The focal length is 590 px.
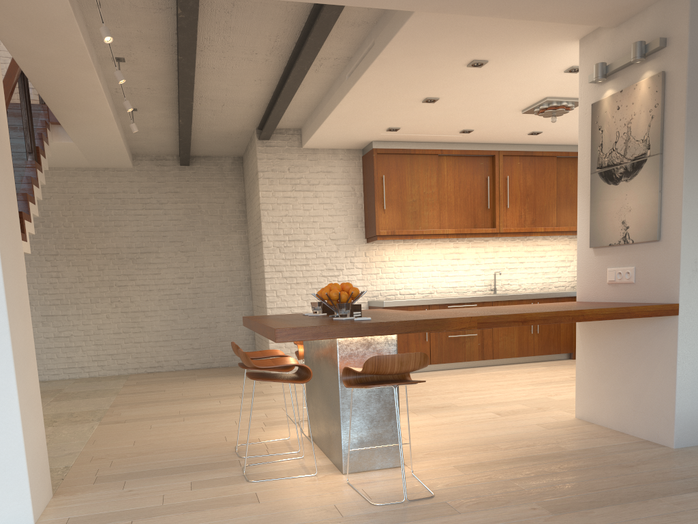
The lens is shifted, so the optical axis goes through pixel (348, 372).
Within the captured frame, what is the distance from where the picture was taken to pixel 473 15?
12.1ft

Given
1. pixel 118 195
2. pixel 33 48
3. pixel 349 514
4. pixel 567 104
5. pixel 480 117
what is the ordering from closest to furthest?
pixel 349 514
pixel 33 48
pixel 567 104
pixel 480 117
pixel 118 195

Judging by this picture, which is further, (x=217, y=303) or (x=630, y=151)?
(x=217, y=303)

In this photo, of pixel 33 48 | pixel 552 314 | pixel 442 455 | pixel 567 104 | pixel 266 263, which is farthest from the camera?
pixel 266 263

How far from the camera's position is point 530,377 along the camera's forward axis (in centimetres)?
672

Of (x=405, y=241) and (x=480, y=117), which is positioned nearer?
(x=480, y=117)

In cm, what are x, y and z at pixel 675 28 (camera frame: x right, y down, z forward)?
(193, -204, 351)

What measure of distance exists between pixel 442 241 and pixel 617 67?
4.06 meters

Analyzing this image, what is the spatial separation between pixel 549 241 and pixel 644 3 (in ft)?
15.9

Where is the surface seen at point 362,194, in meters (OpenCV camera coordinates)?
(0.18, -2.27, 7.57)

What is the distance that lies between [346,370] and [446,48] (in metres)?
2.71

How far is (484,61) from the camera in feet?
15.3

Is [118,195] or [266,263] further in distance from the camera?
[118,195]

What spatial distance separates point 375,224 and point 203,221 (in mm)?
2796

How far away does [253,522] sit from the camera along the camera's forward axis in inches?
113

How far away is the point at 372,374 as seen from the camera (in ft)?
9.94

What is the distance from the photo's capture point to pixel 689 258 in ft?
11.9

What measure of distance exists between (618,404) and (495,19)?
2752 mm

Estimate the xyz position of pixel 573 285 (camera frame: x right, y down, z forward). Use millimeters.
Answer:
(3234, -1257, 8557)

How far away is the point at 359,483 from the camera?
3.39 meters

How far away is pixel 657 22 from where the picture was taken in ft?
11.9

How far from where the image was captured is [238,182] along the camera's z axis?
8.62 meters

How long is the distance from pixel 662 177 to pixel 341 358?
90.7 inches
